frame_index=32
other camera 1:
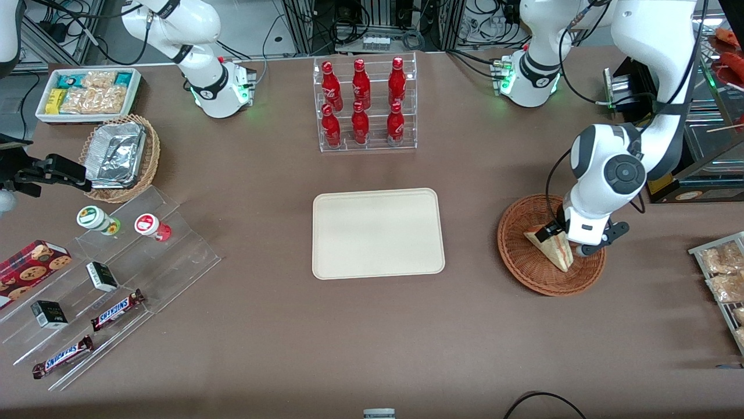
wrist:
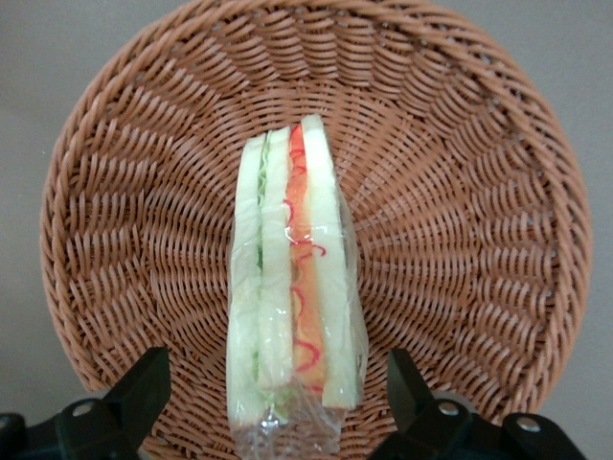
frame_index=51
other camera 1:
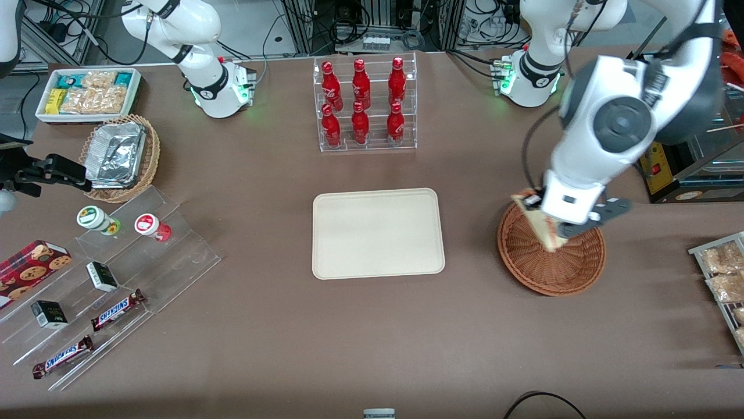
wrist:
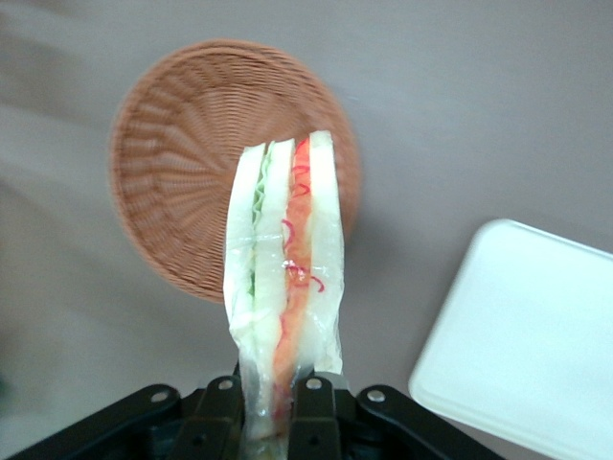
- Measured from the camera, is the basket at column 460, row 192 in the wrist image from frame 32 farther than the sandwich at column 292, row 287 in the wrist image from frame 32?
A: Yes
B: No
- A: Yes
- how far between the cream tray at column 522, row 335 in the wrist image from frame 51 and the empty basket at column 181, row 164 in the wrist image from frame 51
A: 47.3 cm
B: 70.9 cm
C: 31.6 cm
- A: 47.3 cm
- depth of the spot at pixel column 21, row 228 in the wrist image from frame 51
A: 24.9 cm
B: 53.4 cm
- B: 53.4 cm
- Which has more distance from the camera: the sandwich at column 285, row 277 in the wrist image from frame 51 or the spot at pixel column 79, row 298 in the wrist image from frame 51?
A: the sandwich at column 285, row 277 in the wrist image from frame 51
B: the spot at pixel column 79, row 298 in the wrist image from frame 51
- B: the spot at pixel column 79, row 298 in the wrist image from frame 51
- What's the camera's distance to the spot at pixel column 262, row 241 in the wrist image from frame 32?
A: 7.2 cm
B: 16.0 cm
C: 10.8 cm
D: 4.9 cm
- B: 16.0 cm
